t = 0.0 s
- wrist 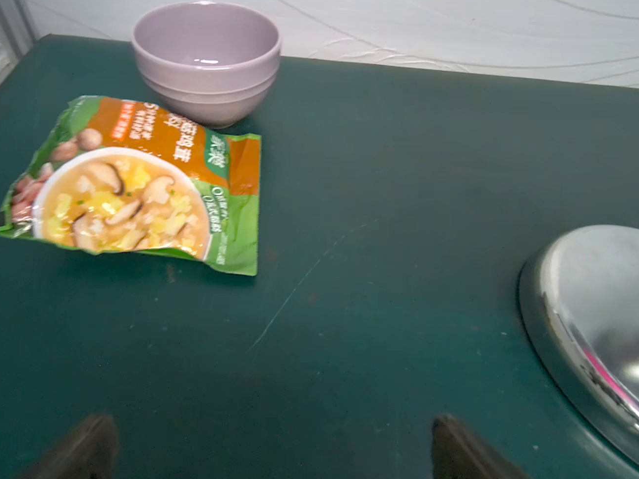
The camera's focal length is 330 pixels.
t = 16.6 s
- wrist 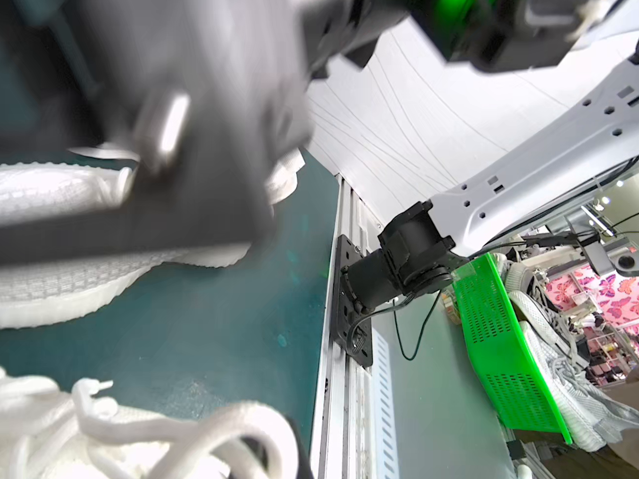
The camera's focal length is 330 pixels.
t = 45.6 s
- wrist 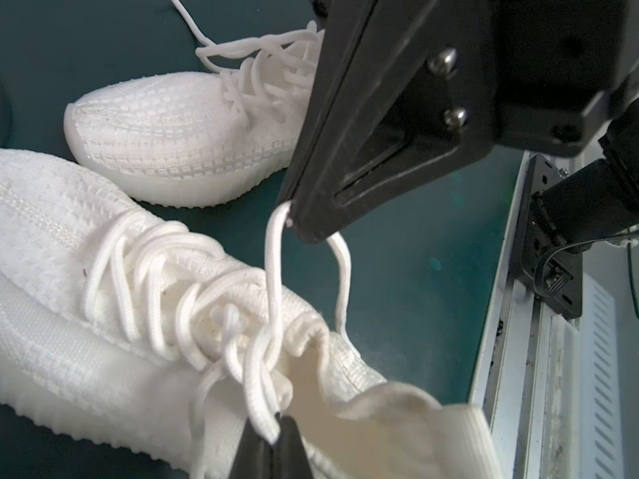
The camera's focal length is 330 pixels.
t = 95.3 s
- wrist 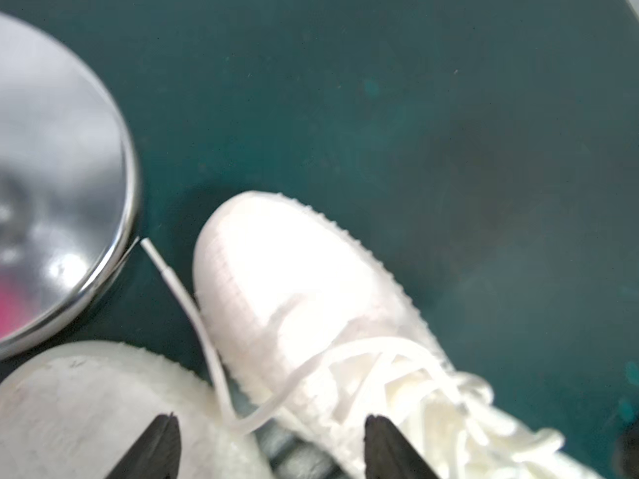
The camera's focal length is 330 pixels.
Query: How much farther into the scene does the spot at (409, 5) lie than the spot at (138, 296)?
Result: 120 millimetres
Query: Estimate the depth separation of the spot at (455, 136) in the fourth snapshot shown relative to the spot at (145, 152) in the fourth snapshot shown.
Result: 98 millimetres
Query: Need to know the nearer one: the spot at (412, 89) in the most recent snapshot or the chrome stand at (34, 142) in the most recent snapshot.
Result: the chrome stand at (34, 142) in the most recent snapshot
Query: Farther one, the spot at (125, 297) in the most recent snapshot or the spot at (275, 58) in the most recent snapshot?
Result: the spot at (275, 58) in the most recent snapshot
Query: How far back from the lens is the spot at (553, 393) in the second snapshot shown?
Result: 649 millimetres
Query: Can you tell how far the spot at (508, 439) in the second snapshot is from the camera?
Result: 714 millimetres
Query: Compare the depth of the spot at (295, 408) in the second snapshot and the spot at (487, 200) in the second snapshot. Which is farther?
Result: the spot at (487, 200) in the second snapshot
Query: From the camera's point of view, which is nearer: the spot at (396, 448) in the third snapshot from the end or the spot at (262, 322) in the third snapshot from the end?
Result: the spot at (262, 322) in the third snapshot from the end
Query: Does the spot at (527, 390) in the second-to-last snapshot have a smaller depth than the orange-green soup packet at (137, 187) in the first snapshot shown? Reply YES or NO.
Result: NO
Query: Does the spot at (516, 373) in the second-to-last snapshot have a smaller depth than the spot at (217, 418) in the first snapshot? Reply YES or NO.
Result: NO
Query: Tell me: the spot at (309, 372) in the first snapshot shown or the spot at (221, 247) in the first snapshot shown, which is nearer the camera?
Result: the spot at (309, 372) in the first snapshot shown
